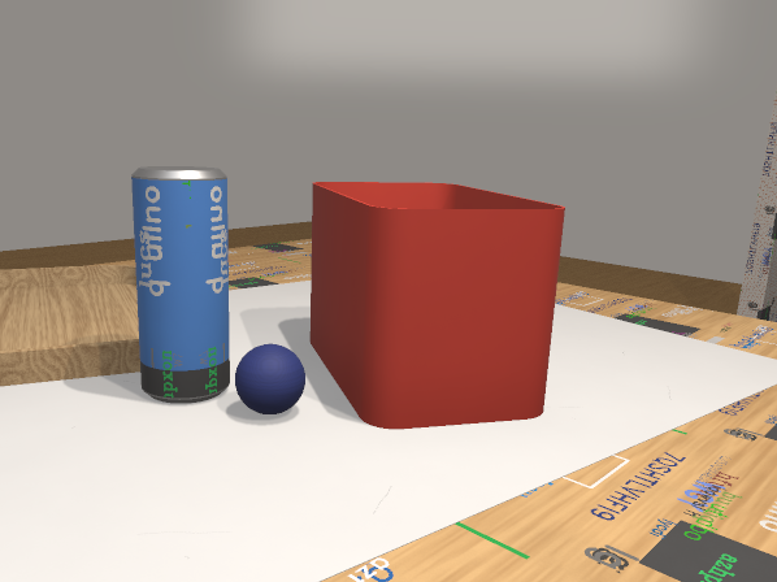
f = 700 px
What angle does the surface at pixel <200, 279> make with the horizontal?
90 degrees
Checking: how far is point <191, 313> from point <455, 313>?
14.7 centimetres
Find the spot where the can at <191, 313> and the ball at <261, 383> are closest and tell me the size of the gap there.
1.7 centimetres
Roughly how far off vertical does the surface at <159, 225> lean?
0 degrees
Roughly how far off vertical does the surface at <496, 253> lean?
0 degrees
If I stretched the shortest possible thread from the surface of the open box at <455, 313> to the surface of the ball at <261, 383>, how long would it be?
2.9 centimetres
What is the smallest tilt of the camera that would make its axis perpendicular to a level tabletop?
77 degrees
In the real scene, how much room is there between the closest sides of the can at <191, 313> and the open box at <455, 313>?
6.8 centimetres
